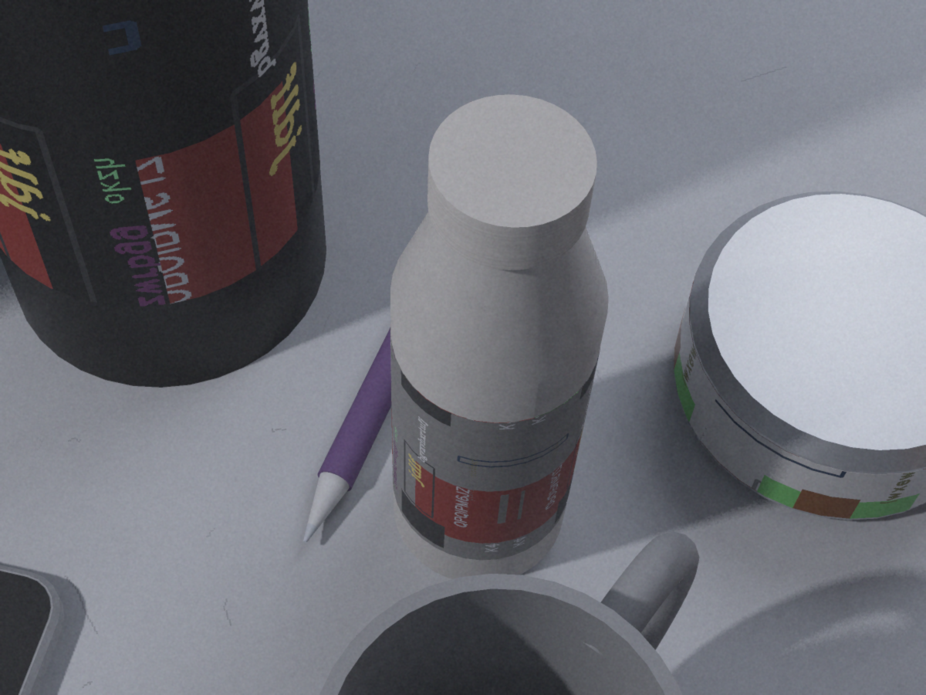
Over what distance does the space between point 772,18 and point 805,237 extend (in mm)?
118

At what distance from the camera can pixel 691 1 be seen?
48.1cm

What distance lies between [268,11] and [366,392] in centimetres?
11.5

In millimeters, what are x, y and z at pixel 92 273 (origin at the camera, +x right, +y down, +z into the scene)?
(-88, -18, 355)

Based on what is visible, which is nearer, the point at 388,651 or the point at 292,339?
the point at 388,651

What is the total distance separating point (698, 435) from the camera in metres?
0.391

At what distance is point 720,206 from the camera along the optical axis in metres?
0.438

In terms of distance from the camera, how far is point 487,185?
0.262 m

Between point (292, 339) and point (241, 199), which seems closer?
point (241, 199)

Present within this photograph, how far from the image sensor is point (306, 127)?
0.361 meters

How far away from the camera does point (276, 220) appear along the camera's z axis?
0.366 meters

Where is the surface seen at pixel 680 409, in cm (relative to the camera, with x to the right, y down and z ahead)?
(5.9, 1.7, 40.2)

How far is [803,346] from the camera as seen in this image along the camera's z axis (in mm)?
373

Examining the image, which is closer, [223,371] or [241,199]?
[241,199]

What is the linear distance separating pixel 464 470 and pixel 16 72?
0.404 feet

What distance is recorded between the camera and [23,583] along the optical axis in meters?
0.361

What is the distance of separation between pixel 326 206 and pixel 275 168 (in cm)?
8.3
